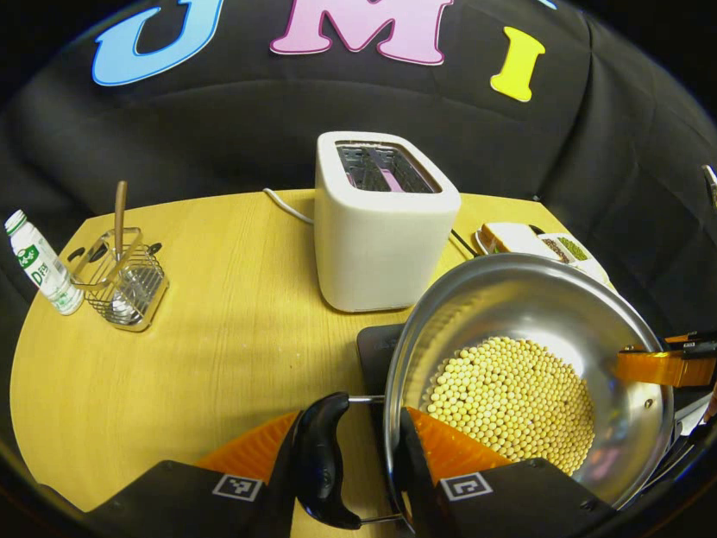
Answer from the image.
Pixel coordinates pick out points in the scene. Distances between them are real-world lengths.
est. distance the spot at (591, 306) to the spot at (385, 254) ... 21.3 centimeters
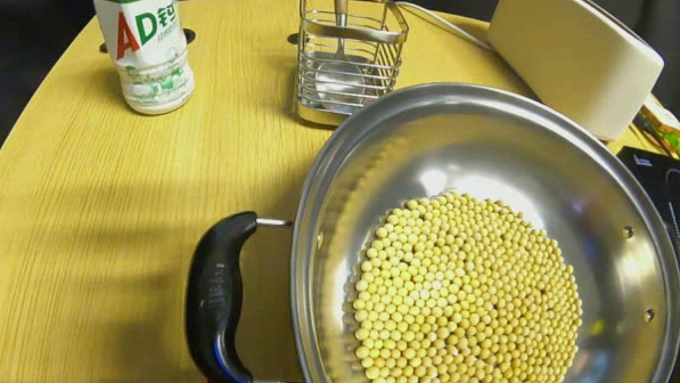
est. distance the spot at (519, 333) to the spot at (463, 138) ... 14.9 centimeters
